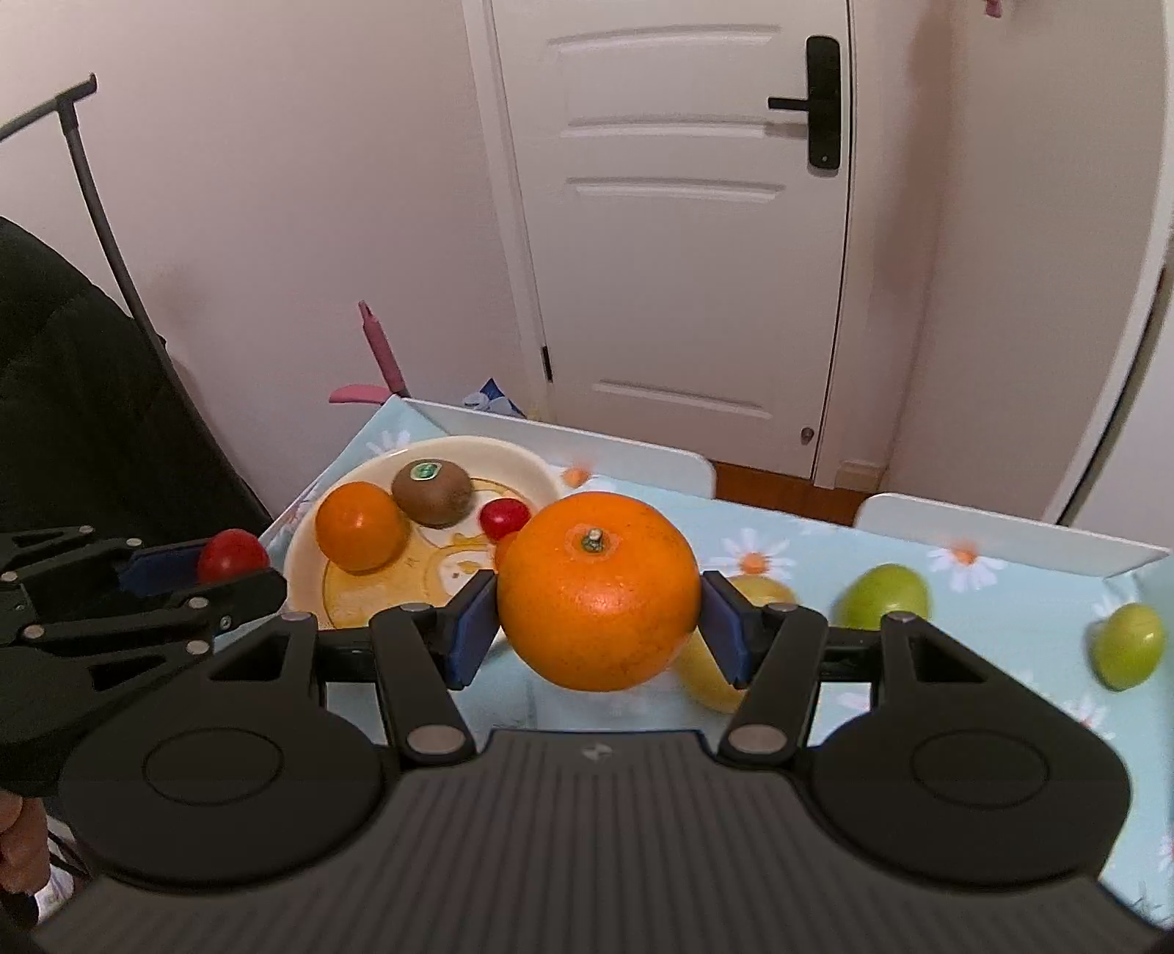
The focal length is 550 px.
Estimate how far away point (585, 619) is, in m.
0.111
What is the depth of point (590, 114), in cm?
102.6
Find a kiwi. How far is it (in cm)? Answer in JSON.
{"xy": [434, 492], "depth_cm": 36.0}
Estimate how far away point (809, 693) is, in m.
0.066
